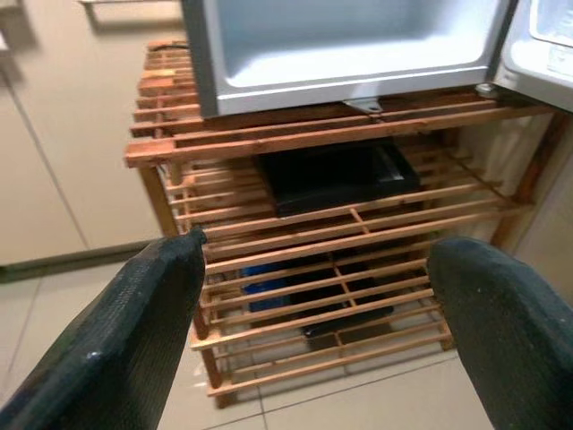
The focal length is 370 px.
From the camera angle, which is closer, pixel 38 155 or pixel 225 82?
pixel 225 82

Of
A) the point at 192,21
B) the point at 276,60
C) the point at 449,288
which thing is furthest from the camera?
the point at 276,60

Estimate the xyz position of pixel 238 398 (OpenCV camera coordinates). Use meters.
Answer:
(-0.113, 0.408, 0.805)

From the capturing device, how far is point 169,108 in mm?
466

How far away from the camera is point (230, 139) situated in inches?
16.43

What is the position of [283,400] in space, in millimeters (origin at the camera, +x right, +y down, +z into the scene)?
(-14, 409, 797)

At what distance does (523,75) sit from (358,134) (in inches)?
7.77

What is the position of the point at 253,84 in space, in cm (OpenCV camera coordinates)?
(-4.3, -15.7, 43.9)

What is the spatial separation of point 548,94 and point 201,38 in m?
0.375

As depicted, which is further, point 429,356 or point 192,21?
point 429,356

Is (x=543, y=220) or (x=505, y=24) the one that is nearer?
(x=505, y=24)

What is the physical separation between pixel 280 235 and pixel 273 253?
43 millimetres

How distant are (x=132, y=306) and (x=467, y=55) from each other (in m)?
0.551

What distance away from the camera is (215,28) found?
1.235 ft

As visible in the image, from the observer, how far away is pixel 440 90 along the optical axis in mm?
506

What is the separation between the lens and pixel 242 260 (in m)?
0.537

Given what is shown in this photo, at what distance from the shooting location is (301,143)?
422mm

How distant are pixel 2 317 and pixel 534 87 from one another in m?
1.218

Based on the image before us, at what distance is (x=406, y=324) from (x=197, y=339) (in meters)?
0.507

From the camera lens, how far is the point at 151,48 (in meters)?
0.704

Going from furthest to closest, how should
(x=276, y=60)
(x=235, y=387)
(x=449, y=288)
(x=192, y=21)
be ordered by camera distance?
(x=235, y=387) > (x=276, y=60) > (x=192, y=21) > (x=449, y=288)

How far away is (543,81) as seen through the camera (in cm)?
39.5

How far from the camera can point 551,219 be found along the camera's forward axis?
658 millimetres
